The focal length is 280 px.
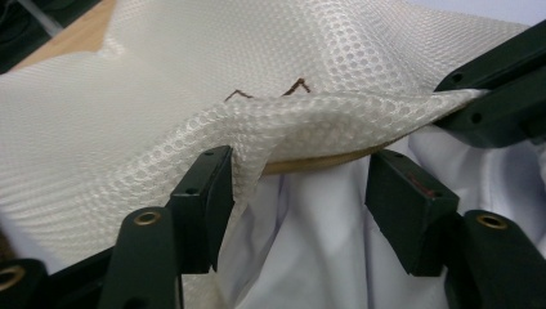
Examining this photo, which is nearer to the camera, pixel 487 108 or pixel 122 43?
pixel 487 108

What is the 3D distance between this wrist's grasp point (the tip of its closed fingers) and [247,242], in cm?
8.3

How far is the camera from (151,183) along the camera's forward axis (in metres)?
0.124

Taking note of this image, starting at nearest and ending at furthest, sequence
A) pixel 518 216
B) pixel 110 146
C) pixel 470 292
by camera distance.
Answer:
1. pixel 470 292
2. pixel 518 216
3. pixel 110 146

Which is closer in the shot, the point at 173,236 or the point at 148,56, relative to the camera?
the point at 173,236

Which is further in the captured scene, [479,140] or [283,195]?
[283,195]

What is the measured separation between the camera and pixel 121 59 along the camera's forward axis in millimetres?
263

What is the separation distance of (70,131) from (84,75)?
6.2 cm

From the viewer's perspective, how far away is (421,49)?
223mm

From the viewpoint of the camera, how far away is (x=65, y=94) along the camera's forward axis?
254 mm

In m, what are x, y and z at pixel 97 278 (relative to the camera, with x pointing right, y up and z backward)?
(-0.043, -0.031, -0.068)

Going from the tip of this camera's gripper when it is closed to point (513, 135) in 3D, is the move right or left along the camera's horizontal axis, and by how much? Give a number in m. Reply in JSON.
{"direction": "right", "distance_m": 0.062}

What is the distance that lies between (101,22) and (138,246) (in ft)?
1.222

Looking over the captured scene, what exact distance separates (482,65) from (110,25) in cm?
31.5

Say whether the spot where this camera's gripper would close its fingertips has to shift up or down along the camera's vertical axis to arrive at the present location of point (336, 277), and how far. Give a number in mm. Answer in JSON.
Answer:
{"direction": "down", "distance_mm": 63}

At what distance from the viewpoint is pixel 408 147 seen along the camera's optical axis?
0.198 metres

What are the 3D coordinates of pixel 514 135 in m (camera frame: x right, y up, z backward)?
(0.072, 0.006, -0.083)

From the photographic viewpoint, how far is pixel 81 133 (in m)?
0.233

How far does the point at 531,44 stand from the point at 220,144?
0.101 metres

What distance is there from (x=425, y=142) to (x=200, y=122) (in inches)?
6.39

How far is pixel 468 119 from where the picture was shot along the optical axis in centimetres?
8.9

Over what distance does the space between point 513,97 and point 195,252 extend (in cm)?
9.7

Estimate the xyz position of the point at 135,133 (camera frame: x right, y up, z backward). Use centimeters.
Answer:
(-11.2, 1.8, -22.7)

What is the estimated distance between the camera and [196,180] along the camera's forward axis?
0.078m

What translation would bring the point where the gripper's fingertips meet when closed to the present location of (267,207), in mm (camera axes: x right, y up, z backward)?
(-13, -27, -68)

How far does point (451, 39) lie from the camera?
22.5cm

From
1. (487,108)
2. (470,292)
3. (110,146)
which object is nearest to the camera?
(470,292)
